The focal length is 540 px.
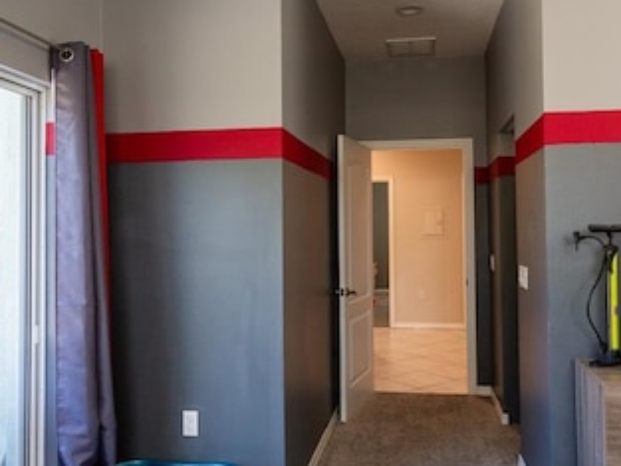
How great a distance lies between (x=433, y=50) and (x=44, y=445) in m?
3.76

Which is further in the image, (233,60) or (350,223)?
(350,223)

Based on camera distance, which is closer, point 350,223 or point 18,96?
point 18,96

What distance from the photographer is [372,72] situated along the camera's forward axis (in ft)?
15.1

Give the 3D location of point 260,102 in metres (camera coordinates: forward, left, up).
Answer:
(2.53, 0.23, 0.63)

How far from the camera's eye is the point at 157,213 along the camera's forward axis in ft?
8.66

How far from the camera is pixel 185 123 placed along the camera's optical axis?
260 cm

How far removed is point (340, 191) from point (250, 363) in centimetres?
152

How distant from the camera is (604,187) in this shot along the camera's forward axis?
88.9 inches

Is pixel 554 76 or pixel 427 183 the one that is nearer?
pixel 554 76

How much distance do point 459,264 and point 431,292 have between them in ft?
1.72

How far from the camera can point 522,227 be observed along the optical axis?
290 cm

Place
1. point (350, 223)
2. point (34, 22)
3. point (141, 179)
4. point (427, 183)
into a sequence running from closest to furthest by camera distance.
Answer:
point (34, 22) → point (141, 179) → point (350, 223) → point (427, 183)

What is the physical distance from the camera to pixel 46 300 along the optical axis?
246 centimetres

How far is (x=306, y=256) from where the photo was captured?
3057mm

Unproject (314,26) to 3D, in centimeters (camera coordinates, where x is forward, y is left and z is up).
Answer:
(333, -3, 131)

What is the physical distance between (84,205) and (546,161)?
201cm

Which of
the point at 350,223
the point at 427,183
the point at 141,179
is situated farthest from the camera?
the point at 427,183

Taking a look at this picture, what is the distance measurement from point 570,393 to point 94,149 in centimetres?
234

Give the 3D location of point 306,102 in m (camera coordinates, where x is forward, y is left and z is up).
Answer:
(3.09, 0.01, 0.77)

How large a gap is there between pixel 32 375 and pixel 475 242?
323cm

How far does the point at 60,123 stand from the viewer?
7.63 ft

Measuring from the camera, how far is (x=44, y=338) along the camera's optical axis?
2.46 m
